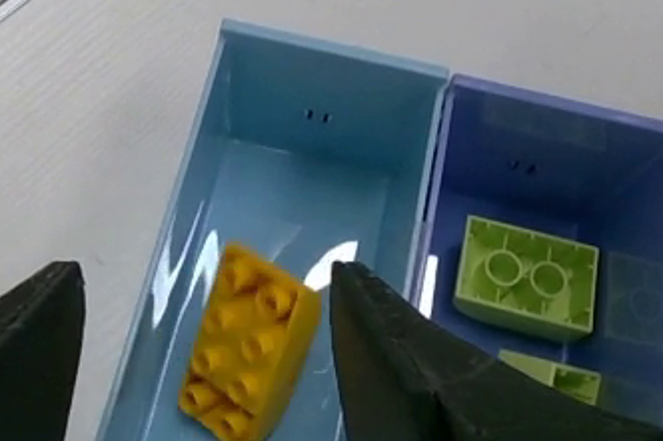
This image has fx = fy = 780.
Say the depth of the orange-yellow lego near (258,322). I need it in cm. About 26 centimetres from the camera.
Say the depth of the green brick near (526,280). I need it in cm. About 27 centimetres from the camera.
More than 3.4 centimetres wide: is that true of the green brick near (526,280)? Yep.
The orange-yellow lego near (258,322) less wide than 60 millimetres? Yep.
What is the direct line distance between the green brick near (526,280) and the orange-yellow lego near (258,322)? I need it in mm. Close to 97 millimetres.
